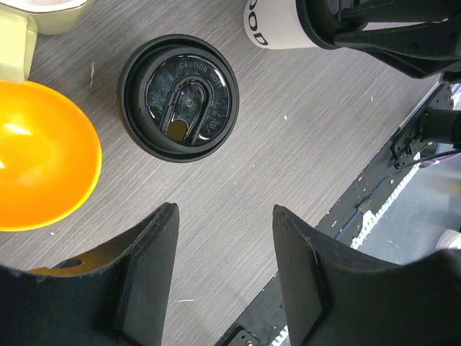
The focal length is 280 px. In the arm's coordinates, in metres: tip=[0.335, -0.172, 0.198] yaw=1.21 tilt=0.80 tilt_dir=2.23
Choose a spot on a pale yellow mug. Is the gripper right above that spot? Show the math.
Pale yellow mug: pixel (24, 18)
Going straight down, the gripper lands at: (145, 158)
Gap right in the image: about -0.084 m
Gap up in the image: about 0.101 m
Image right, in the arm's axes = (cos(yaw), sin(yaw)) = (cos(1.21), sin(1.21)) = (0.353, 0.936)
Image up, in the arm's axes = (-sin(yaw), cos(yaw)) = (-0.936, 0.353)
Move = gap right * image right + gap up * image up = -0.084 * (0.353, 0.936) + 0.101 * (-0.936, 0.353) = (-0.124, -0.043) m
New position = tip + move = (0.335, -0.172) + (-0.124, -0.043) = (0.211, -0.215) m
Distance to move = sqrt((-0.124)^2 + (-0.043)^2) = 0.131 m
Lined up (within 0.02 m)? 0.131 >= 0.02, so no
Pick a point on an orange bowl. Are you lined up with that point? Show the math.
Orange bowl: pixel (50, 145)
Going straight down, the gripper lands at: (145, 158)
Gap right in the image: about -0.085 m
Gap up in the image: about 0.021 m
Image right, in the arm's axes = (cos(yaw), sin(yaw)) = (cos(1.21), sin(1.21)) = (0.353, 0.936)
Image up, in the arm's axes = (-sin(yaw), cos(yaw)) = (-0.936, 0.353)
Move = gap right * image right + gap up * image up = -0.085 * (0.353, 0.936) + 0.021 * (-0.936, 0.353) = (-0.050, -0.072) m
New position = tip + move = (0.335, -0.172) + (-0.050, -0.072) = (0.285, -0.244) m
Distance to move = sqrt((-0.050)^2 + (-0.072)^2) = 0.088 m
Lined up (within 0.02 m)? 0.088 >= 0.02, so no
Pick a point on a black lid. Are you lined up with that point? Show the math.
Black lid: pixel (178, 90)
Going straight down, the gripper lands at: (145, 158)
Gap right in the image: about -0.003 m
Gap up in the image: about 0.064 m
Image right, in the arm's axes = (cos(yaw), sin(yaw)) = (cos(1.21), sin(1.21)) = (0.353, 0.936)
Image up, in the arm's axes = (-sin(yaw), cos(yaw)) = (-0.936, 0.353)
Move = gap right * image right + gap up * image up = -0.003 * (0.353, 0.936) + 0.064 * (-0.936, 0.353) = (-0.061, 0.020) m
New position = tip + move = (0.335, -0.172) + (-0.061, 0.020) = (0.274, -0.152) m
Distance to move = sqrt((-0.061)^2 + 0.020^2) = 0.064 m
Lined up (within 0.02 m)? 0.064 >= 0.02, so no
